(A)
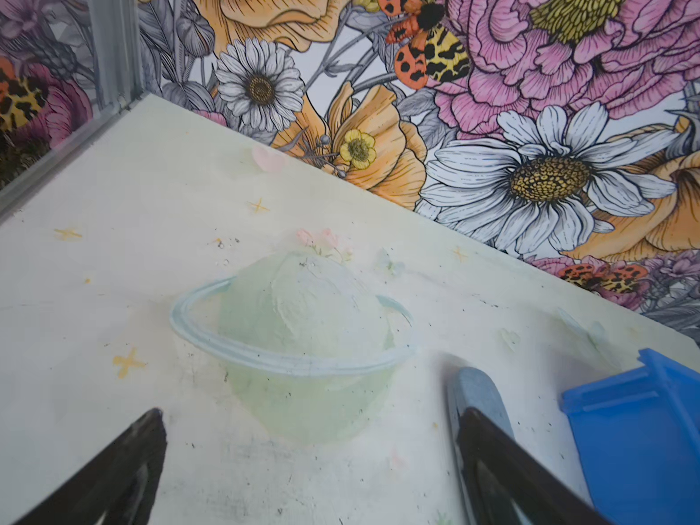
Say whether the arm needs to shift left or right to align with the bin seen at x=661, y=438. Right
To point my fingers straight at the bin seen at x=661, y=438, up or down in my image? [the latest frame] Down
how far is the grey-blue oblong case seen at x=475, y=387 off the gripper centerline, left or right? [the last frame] Right 167 mm
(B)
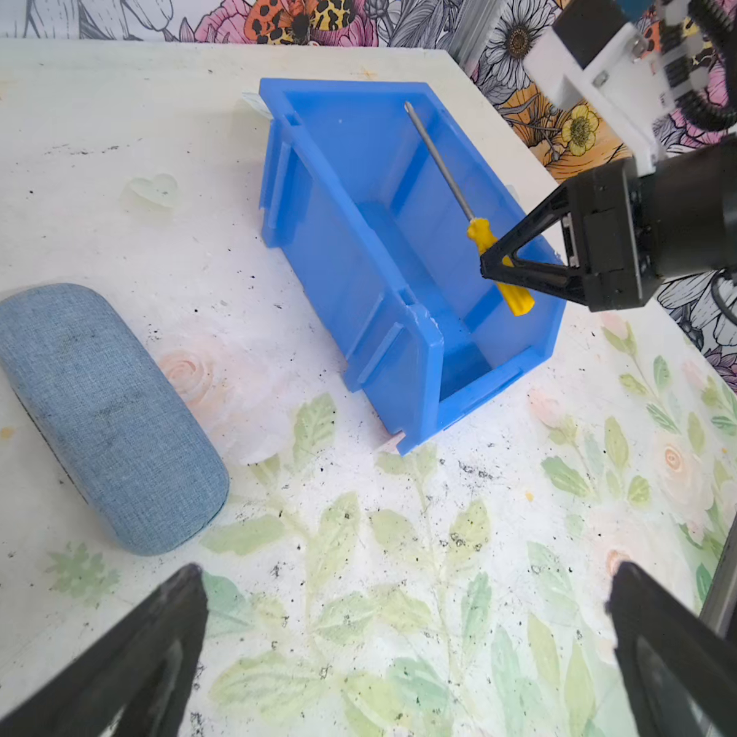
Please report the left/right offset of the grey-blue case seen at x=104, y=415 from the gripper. Left 156 mm
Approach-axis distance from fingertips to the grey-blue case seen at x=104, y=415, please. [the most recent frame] 118 mm
